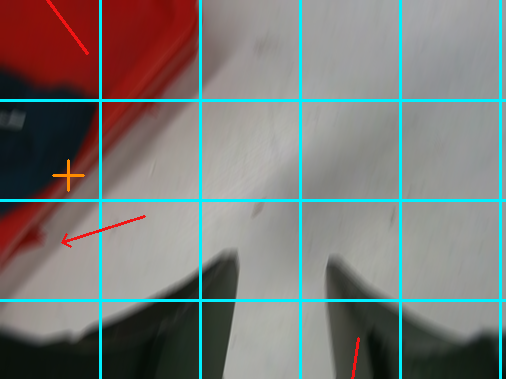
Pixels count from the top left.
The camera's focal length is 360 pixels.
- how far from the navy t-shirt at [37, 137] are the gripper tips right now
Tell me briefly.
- I estimate 0.159 m.
